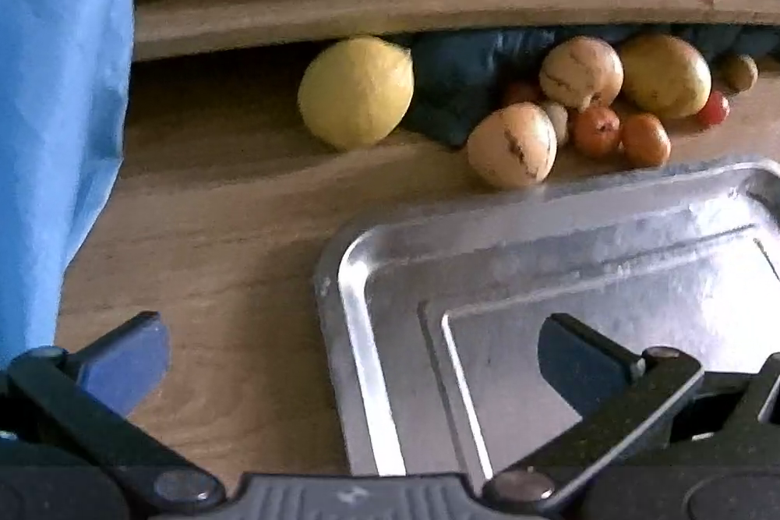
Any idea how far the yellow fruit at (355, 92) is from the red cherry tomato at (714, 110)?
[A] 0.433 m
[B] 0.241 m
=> [B]
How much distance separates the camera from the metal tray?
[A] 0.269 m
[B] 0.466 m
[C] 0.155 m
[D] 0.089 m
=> [A]
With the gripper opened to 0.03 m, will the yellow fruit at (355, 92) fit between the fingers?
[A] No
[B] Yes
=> [A]
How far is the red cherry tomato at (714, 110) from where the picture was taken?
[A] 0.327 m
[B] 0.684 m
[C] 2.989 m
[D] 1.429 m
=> [A]
